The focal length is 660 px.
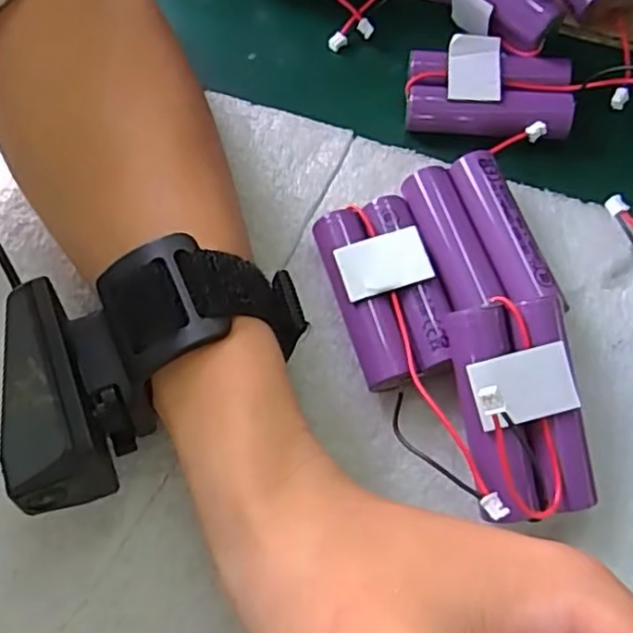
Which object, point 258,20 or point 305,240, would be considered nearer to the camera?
point 305,240

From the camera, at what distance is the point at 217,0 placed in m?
0.32

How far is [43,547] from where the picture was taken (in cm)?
21.7

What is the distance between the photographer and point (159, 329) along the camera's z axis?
17.8cm

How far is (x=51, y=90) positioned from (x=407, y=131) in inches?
5.51

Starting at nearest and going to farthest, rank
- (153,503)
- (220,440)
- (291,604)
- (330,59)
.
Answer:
(291,604), (220,440), (153,503), (330,59)

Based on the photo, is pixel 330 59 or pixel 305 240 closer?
pixel 305 240

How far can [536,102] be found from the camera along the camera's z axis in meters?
0.27

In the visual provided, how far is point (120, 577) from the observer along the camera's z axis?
0.697ft

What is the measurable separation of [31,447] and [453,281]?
142mm

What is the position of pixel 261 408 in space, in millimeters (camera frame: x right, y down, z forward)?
(-14, 24, 170)

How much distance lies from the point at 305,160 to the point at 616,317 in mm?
132

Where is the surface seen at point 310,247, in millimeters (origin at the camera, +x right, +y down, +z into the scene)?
(-2, -26, 251)

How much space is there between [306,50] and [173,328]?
0.18 meters

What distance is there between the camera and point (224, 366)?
0.576ft

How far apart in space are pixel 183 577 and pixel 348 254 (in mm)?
119

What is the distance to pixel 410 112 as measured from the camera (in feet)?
0.89

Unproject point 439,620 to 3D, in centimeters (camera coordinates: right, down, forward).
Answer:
(2.5, 6.1, 13.2)

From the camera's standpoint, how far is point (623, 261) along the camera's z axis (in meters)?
0.24

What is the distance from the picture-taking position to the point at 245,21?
0.31 m

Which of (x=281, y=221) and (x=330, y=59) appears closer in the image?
(x=281, y=221)

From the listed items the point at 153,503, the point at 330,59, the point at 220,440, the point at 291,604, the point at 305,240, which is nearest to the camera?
the point at 291,604
